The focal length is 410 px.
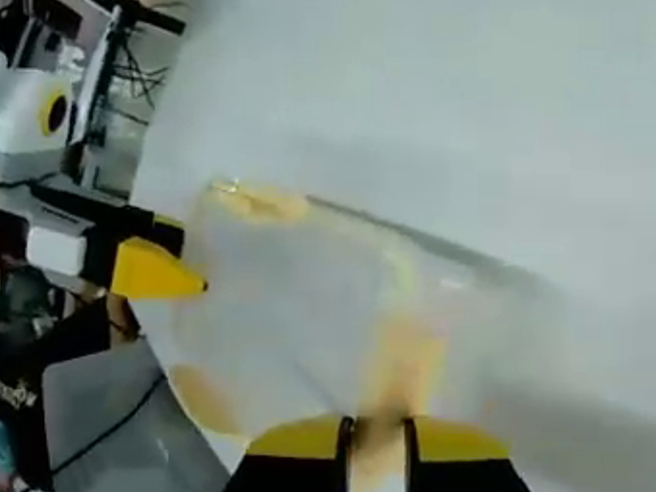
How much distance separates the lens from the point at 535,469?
0.444 ft

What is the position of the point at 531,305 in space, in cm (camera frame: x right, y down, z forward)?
(8.2, 2.5, 15.1)

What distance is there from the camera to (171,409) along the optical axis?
45.8cm

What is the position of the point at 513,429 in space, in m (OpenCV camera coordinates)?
(0.076, 0.078, 0.147)

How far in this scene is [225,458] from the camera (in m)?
0.329

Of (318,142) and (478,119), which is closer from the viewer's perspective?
(478,119)

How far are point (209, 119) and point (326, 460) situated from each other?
1.450ft

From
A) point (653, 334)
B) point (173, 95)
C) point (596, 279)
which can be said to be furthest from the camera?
point (173, 95)

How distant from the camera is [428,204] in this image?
7.85 inches

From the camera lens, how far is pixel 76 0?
23.42 inches

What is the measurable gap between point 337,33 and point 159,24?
0.788m

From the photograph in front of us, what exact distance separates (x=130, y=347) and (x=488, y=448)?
563 millimetres

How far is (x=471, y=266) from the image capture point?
0.578 ft

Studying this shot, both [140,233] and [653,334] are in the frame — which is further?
[140,233]

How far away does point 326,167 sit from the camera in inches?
10.55

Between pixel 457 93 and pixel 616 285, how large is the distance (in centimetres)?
12.4

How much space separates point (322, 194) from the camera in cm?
26.7
